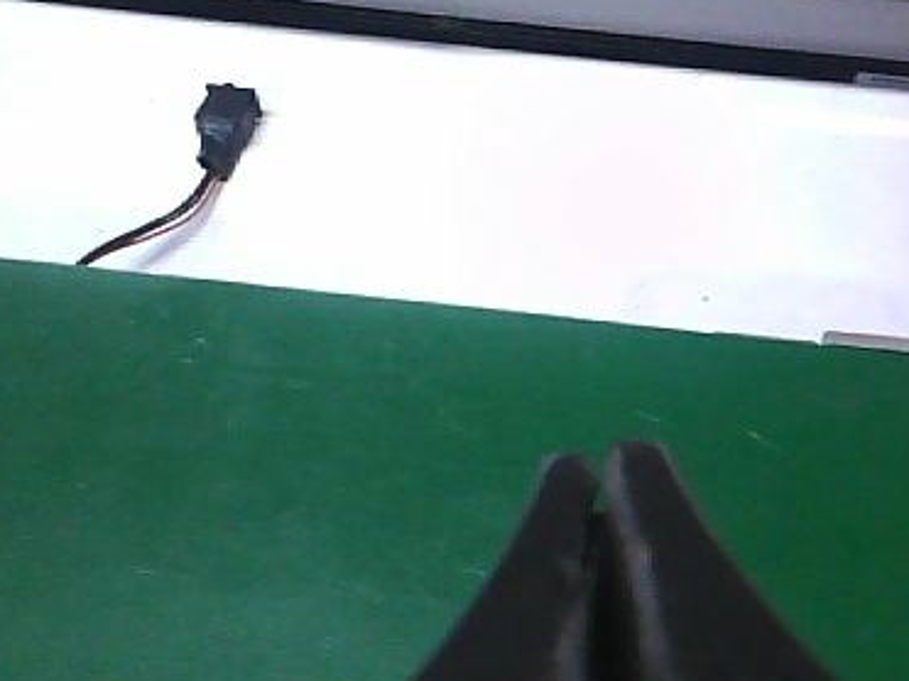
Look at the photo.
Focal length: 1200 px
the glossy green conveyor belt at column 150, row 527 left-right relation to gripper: left
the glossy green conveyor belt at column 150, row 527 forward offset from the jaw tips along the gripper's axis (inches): 6.7
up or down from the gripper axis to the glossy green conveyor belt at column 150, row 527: down
